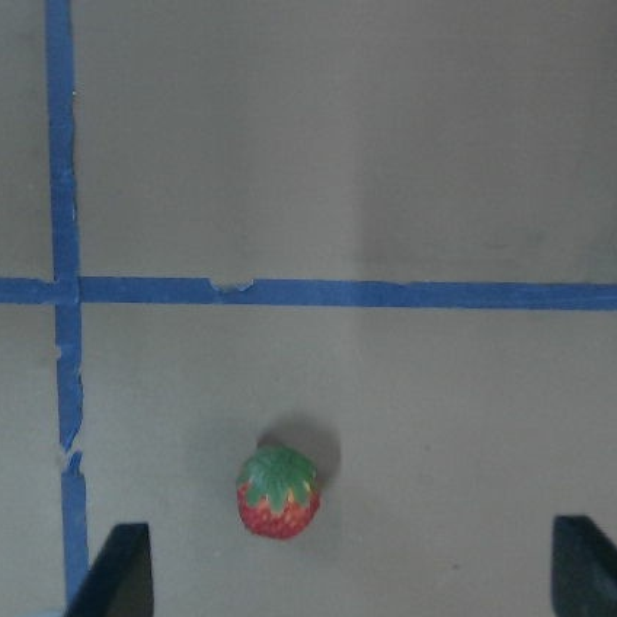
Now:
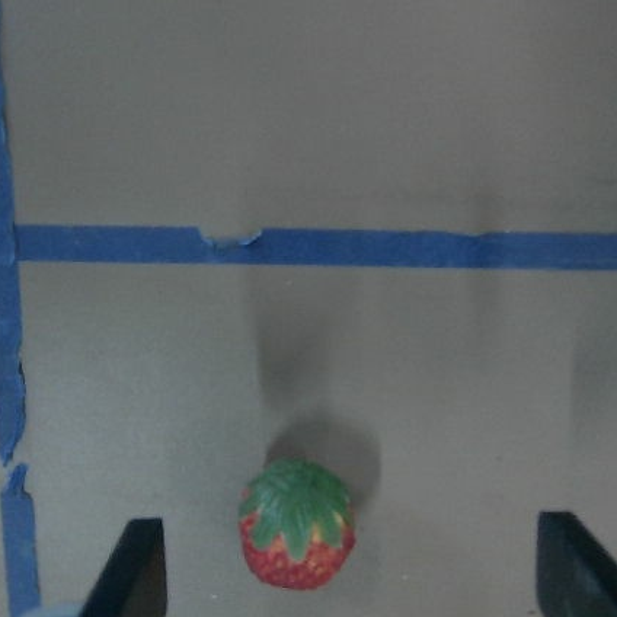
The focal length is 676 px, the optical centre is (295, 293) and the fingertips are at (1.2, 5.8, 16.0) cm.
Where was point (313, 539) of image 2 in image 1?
[288, 499]
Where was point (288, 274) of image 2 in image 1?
[273, 311]
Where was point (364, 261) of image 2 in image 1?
[326, 302]
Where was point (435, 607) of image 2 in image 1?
[383, 560]
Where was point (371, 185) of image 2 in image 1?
[330, 249]
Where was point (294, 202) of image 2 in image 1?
[277, 261]
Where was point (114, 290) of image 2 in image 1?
[148, 323]
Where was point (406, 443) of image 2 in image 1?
[359, 435]
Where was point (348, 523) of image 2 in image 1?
[314, 489]
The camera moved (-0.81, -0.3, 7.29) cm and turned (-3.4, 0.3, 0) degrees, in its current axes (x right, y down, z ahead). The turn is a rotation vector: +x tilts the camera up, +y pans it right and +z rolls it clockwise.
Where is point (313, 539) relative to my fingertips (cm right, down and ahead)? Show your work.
In image 1: (288, 499)
Lens distortion: small
Without the rotation = (288, 499) rotated by (3.4, -0.3, 0) degrees = (285, 456)
Shift in y = 456 - 539 = -83 px
Pixels from centre = 456 - 293 = 163 px
Depth = (focal length · move down - pixels from centre · move ahead) / shift = (676 · (-0.3) - 163 · 7.29) / (-83) = (-202.8 - 1188.27) / (-83) = -1391.07 / (-83) = 16.8 cm
Right of the camera = (x - centre x) · depth / focal length = (313 - 295) · 16.8 / 676 = 0.4 cm
Down from the camera = (y - centre y) · depth / focal length = (539 - 293) · 16.8 / 676 = 6.1 cm
From the fingertips = (right, down, depth) - fingertips = (0.4, 6.1, 16.8) - (1.2, 5.8, 16.0) = (-0.8, 0.3, 0.8) cm
Would closing now pinch that exact spot? maybe
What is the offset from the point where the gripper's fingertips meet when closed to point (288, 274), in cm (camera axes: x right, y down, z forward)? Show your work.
In image 1: (273, 311)
Lens distortion: small
Without the rotation = (273, 311) rotated by (3.4, -0.3, 0) degrees = (269, 271)
Shift in x = 269 - 288 = -19 px
Pixels from centre = 269 - 295 = -26 px
Depth = (focal length · move right - pixels from centre · move ahead) / shift = (676 · (-0.81) - (-26) · 7.29) / (-19) = (-547.56 - (-189.54)) / (-19) = -358.02 / (-19) = 18.8 cm
Right of the camera = (x - centre x) · depth / focal length = (288 - 295) · 18.8 / 676 = -0.2 cm
Down from the camera = (y - centre y) · depth / focal length = (274 - 293) · 18.8 / 676 = -0.5 cm
From the fingertips = (right, down, depth) - fingertips = (-0.2, -0.5, 18.8) - (1.2, 5.8, 16.0) = (-1.4, -6.3, 2.8) cm
Would closing now pinch that exact spot? no
